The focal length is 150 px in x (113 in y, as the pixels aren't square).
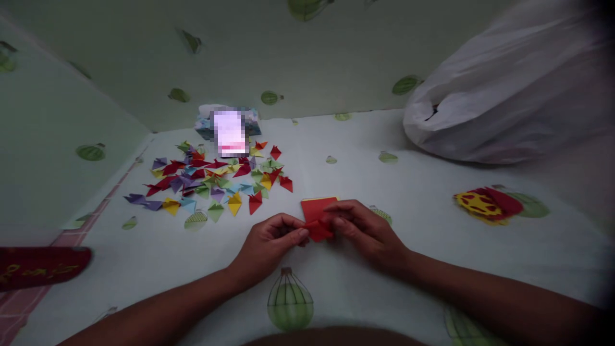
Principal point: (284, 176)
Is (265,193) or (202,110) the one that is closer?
(265,193)

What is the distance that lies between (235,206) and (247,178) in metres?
0.086

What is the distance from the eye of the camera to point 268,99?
431 millimetres

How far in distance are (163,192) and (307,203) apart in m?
0.328

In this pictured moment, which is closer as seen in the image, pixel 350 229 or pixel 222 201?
pixel 350 229

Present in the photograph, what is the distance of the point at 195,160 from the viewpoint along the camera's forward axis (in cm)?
39.8

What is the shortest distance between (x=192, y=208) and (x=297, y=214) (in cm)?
21.9

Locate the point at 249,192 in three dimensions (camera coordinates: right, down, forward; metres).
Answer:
(-0.077, 0.047, 0.327)

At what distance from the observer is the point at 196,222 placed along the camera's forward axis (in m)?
0.291

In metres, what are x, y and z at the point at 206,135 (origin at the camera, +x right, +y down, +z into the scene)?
(-0.230, -0.158, 0.442)

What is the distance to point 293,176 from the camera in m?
0.344

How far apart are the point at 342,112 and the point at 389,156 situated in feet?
0.882

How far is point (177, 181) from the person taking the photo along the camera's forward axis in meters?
0.347

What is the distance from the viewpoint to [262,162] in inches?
15.11

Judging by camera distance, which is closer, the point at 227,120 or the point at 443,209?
the point at 443,209

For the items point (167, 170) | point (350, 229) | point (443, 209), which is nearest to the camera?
point (350, 229)

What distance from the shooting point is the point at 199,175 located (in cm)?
36.4

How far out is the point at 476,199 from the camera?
0.904 ft

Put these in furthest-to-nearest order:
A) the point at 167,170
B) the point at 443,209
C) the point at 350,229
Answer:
the point at 167,170, the point at 443,209, the point at 350,229

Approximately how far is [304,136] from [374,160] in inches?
8.08

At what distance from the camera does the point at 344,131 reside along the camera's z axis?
442mm

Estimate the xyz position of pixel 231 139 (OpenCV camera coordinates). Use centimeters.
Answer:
(-13.8, -13.0, 39.6)

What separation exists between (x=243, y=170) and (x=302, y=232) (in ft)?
0.768
